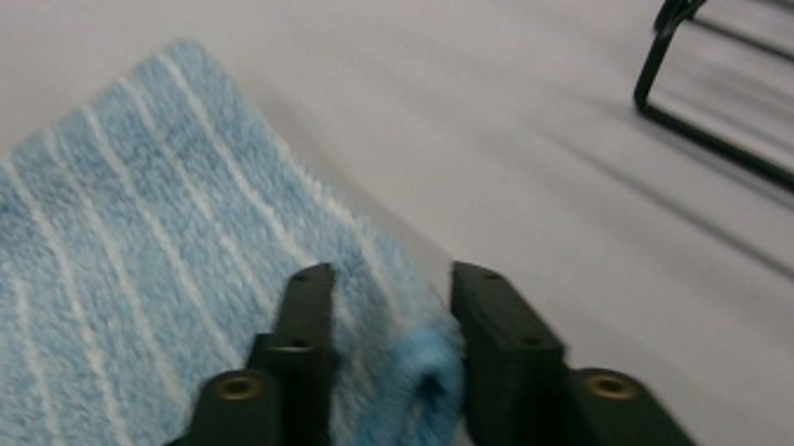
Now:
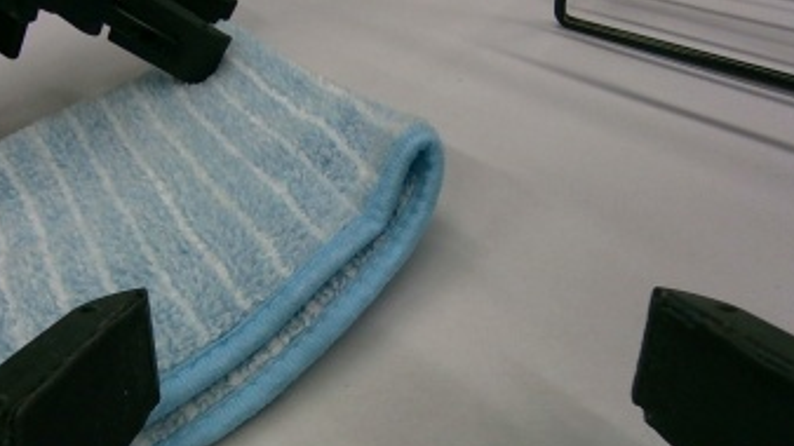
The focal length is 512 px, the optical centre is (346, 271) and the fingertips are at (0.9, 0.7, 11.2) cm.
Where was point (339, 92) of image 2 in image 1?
[342, 216]
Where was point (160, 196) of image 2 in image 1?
[87, 353]
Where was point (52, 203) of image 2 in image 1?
out of view
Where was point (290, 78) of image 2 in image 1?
[277, 178]
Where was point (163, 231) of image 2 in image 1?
[85, 418]
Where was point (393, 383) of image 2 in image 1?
out of view
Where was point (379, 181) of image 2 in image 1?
[377, 404]
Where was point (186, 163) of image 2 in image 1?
[127, 304]
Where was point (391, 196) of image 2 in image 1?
[394, 430]
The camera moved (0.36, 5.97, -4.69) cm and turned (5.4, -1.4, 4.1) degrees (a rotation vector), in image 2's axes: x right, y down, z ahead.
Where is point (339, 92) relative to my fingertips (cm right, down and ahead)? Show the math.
Match in image 1: (342, 216)
Lens distortion: small
Corrected for the turn = (342, 216) rotated by (-5.4, 1.4, -4.1) degrees = (352, 264)
Disparity in y = 264 − 92 = 172 px
Pixels from centre = 264 − 271 = -7 px
Depth = (focal length × move down − pixels from centre × move ahead) / disparity = (512 × 5.97 − (-7) × (-4.69)) / 172 = (3056.64 − 32.83) / 172 = 3023.81 / 172 = 17.6 cm
Right of the camera = (x − centre x) × depth / focal length = (339 − 346) × 17.6 / 512 = -0.2 cm
Down from the camera = (y − centre y) × depth / focal length = (92 − 271) × 17.6 / 512 = -6.2 cm
Offset = (right, down, depth) − fingertips = (-0.2, -6.2, 17.6) − (0.9, 0.7, 11.2) = (-1.1, -6.9, 6.4) cm
If I closed now, would that point be between the fingertips? no
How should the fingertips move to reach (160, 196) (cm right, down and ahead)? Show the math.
Match in image 1: (87, 353)
Lens distortion: small
Corrected for the turn = (87, 353) rotated by (-5.4, 1.4, -4.1) degrees = (105, 420)
Disparity in y = 420 − 196 = 224 px
Pixels from centre = 420 − 271 = 149 px
Depth = (focal length × move down − pixels from centre × move ahead) / disparity = (512 × 5.97 − 149 × (-4.69)) / 224 = (3056.64 − (-698.81)) / 224 = 3755.45 / 224 = 16.8 cm
Right of the camera = (x − centre x) × depth / focal length = (160 − 346) × 16.8 / 512 = -6.1 cm
Down from the camera = (y − centre y) × depth / focal length = (196 − 271) × 16.8 / 512 = -2.5 cm
Offset = (right, down, depth) − fingertips = (-6.1, -2.5, 16.8) − (0.9, 0.7, 11.2) = (-7.0, -3.2, 5.6) cm
If I closed now, would that point be between the fingertips? no
